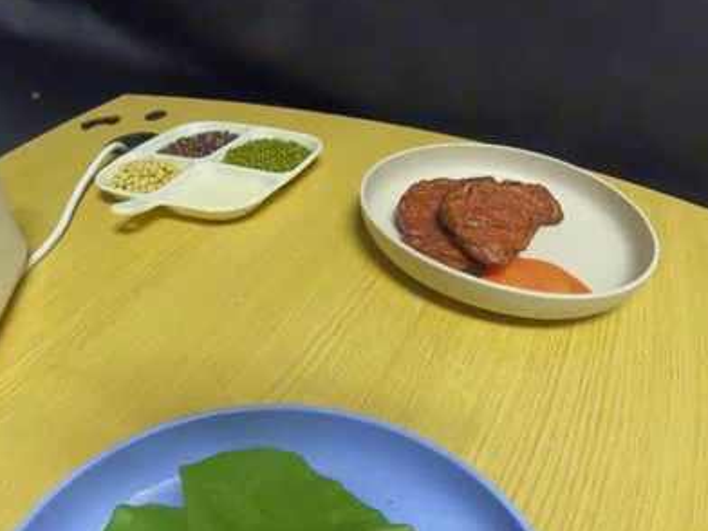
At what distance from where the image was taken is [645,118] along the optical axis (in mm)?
493

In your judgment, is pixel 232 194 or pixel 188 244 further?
pixel 232 194

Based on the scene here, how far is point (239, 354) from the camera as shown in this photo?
0.28 metres

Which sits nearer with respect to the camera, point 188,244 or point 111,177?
point 188,244

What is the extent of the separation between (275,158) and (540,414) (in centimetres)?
29.3

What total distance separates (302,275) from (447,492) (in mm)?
180

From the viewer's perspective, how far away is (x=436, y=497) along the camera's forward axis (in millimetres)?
192

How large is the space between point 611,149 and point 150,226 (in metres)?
0.42

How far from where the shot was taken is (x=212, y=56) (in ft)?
2.07

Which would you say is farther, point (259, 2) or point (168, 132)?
point (259, 2)

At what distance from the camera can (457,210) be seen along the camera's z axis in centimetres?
35.7

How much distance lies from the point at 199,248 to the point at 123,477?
0.20 meters

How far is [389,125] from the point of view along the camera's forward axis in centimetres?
55.5

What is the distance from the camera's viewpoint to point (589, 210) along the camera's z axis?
41.1 centimetres

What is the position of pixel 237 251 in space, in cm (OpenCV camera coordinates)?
(-7.0, -1.0, 35.8)

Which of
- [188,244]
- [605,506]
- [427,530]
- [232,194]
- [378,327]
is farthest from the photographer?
[232,194]

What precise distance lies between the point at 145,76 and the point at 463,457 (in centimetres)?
65.2

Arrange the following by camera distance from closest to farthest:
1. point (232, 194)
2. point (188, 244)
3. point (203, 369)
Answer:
point (203, 369) → point (188, 244) → point (232, 194)

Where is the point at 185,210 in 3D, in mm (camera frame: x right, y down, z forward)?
(-111, -45, 384)

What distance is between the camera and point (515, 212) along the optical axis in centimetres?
37.1

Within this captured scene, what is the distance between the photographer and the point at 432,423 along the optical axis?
24.7 centimetres

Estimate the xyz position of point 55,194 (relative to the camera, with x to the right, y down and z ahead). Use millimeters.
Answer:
(-236, -75, 435)

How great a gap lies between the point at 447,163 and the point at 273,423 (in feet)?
0.98
